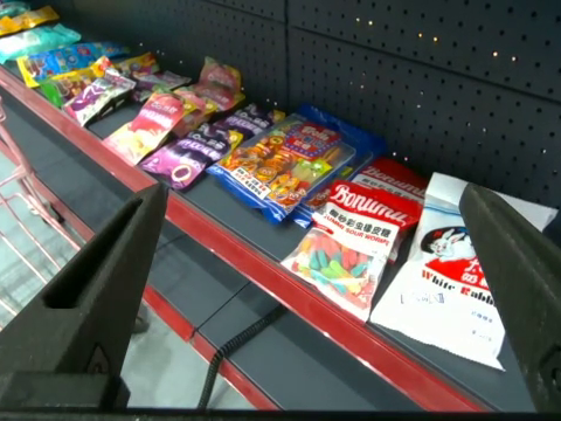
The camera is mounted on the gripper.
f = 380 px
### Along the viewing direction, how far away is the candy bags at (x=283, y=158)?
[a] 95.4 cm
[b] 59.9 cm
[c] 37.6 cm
b

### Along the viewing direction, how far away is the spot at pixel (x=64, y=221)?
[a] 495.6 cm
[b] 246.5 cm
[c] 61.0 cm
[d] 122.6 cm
d

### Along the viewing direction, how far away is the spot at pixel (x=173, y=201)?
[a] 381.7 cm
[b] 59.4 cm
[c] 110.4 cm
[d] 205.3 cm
b

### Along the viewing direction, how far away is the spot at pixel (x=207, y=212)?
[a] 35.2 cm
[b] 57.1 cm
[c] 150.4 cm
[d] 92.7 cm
b

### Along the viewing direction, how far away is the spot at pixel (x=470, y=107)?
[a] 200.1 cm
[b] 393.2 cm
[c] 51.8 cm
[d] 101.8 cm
c

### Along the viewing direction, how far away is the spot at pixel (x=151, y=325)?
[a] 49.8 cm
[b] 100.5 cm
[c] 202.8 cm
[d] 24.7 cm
b

